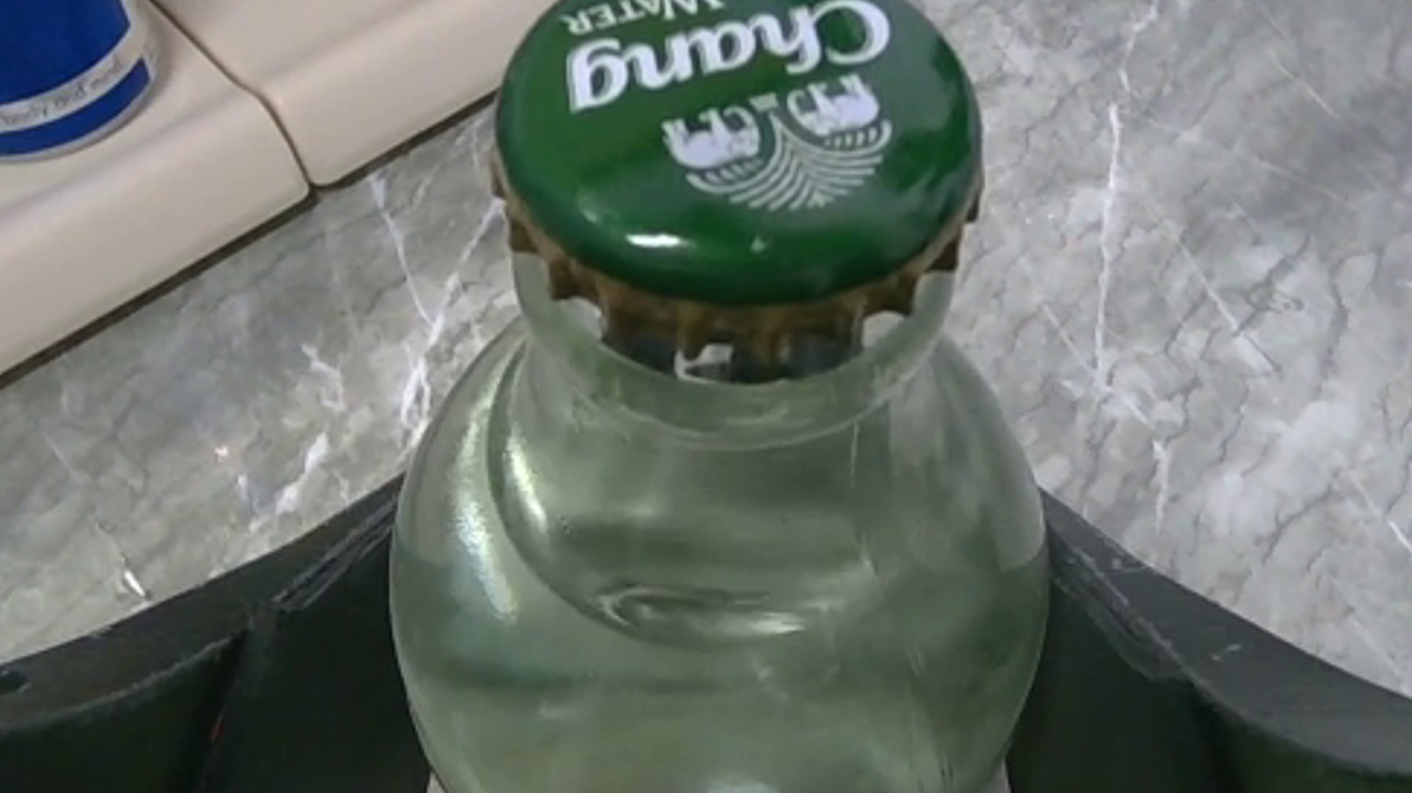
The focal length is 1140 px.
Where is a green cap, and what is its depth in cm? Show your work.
Location: (739, 126)
Opposite edges: (498, 129), (977, 129)
Size in the image = 977 - 498 = 479 px
Physical size ≈ 2.7 cm
Depth = focal length × physical size / size in the image = 1140 × 2.7 / 479 = 6.4 cm
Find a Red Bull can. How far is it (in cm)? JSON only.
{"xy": [4, 24], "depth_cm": 21.6}
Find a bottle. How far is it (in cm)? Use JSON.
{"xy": [719, 538], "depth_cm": 8.5}
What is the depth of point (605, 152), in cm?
6.1
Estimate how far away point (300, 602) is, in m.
0.095
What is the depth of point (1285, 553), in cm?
23.5
